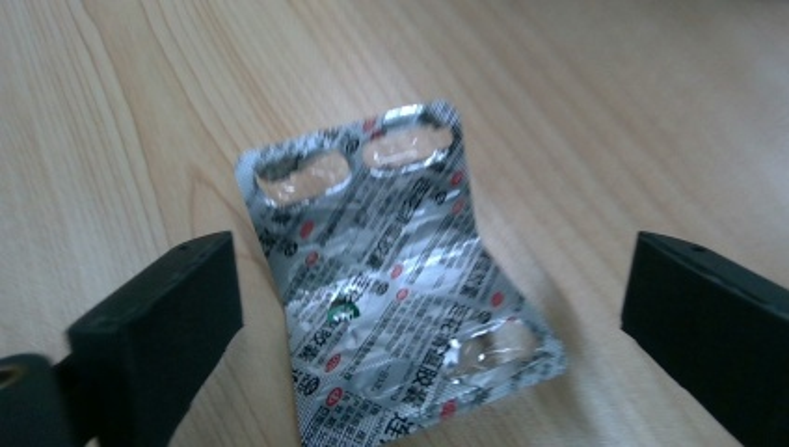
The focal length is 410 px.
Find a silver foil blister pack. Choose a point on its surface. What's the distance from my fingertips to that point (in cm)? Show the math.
Where the fingertips would meet: at (425, 246), depth ≈ 11.2 cm
Silver foil blister pack: at (423, 339), depth ≈ 9.5 cm
Forward = object depth - fingertip depth = 9.5 - 11.2 = -1.7 cm
Right of the fingertips ≈ -0.2 cm
Down from the fingertips ≈ 2.1 cm
Straight-line distance = √(forward² + right² + down²) = √((-1.7)² + (-0.2)² + 2.1²) = 2.7 cm
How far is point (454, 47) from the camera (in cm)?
14.7
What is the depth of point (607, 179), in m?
0.129
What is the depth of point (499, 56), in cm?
14.6
